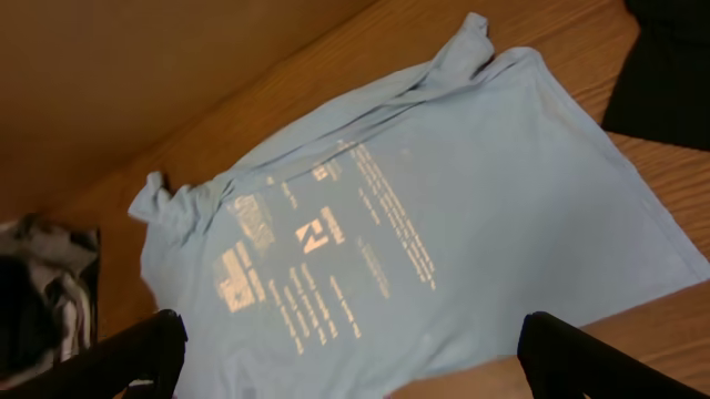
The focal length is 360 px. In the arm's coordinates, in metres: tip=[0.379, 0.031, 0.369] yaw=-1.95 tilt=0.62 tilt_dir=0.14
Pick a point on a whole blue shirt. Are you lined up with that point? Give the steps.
Whole blue shirt: at (422, 232)
Going straight down, the gripper lands at: (454, 255)
Offset right in the picture ≈ -0.041 m
Offset up in the picture ≈ 0.029 m
Picture right, in the arm's axes = (cos(yaw), sin(yaw)) = (cos(-1.95), sin(-1.95)) = (-0.370, -0.929)
Picture up, in the arm's axes = (-sin(yaw), cos(yaw)) = (0.929, -0.370)
Move = offset right × picture right + offset up × picture up = -0.041 × (-0.370, -0.929) + 0.029 × (0.929, -0.370) = (0.042, 0.027) m
New position = tip + move = (0.379, 0.031) + (0.042, 0.027) = (0.421, 0.058) m
Length of the move = √(0.042² + 0.027²) = 0.050 m
Lined up (within 0.02 m)? 0.050 ≥ 0.02, so no
